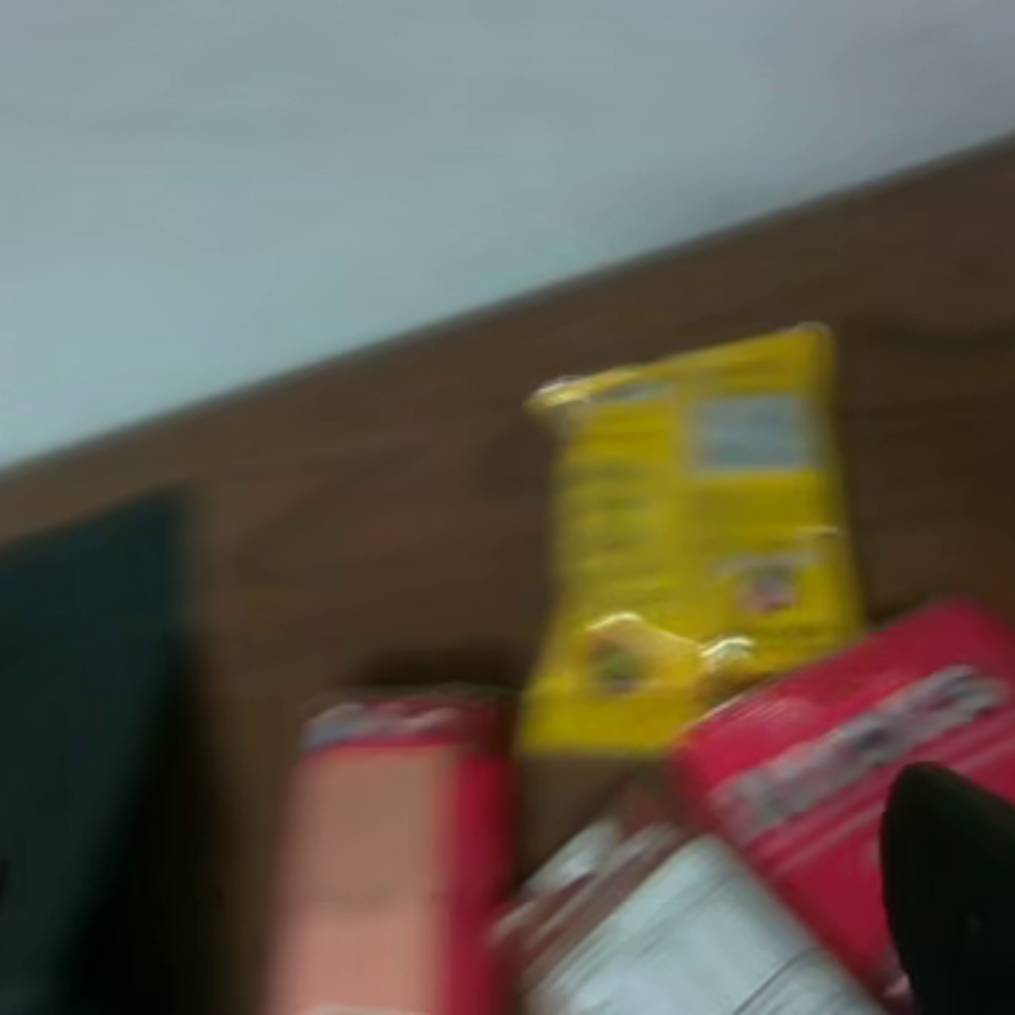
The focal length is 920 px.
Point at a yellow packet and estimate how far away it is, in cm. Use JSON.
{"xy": [703, 548], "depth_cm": 35.4}
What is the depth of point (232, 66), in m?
0.389
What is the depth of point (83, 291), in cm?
47.9
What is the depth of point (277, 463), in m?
0.483
